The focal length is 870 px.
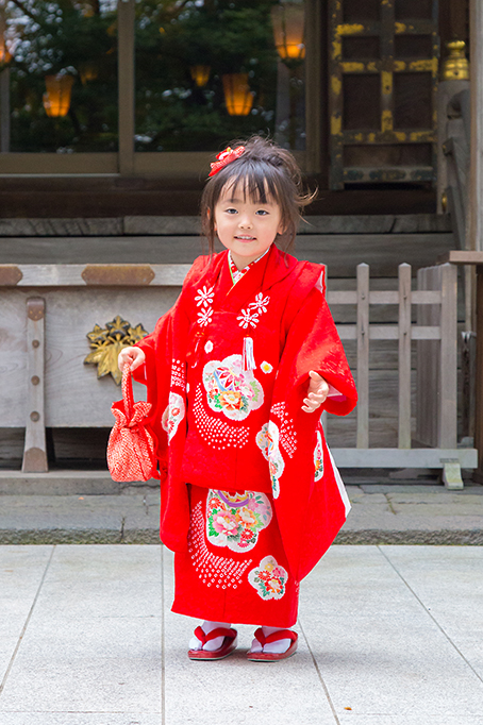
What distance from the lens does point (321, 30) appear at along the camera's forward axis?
6.59 metres

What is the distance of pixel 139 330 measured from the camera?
4184 millimetres

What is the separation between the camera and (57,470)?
4.37 metres

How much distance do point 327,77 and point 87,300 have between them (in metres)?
3.38

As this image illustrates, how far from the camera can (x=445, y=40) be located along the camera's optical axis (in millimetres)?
7434

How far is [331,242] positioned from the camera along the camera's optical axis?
5770 millimetres

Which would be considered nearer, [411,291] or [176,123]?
[411,291]

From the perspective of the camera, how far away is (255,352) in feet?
7.64

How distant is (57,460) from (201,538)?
2637mm

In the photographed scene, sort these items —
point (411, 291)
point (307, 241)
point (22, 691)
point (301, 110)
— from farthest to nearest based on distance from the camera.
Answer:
1. point (301, 110)
2. point (307, 241)
3. point (411, 291)
4. point (22, 691)

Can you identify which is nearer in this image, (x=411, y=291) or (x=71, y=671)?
(x=71, y=671)

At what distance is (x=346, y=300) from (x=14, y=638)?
2.42m

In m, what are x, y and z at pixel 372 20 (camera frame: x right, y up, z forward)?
(0.93, 2.41, 6.14)

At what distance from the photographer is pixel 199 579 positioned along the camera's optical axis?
2373 millimetres

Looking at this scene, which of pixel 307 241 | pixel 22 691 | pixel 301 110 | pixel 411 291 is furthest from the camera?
pixel 301 110

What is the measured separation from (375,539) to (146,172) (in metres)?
3.96

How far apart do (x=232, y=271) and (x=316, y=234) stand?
3.64 m

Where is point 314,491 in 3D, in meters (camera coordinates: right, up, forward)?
(0.20, -0.35, 2.37)

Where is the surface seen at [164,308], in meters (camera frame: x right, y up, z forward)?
(-0.37, 0.26, 4.21)

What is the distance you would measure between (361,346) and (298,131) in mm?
3524

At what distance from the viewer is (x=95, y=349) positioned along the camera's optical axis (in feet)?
13.7

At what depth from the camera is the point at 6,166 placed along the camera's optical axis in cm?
674

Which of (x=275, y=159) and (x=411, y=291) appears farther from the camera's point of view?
(x=411, y=291)
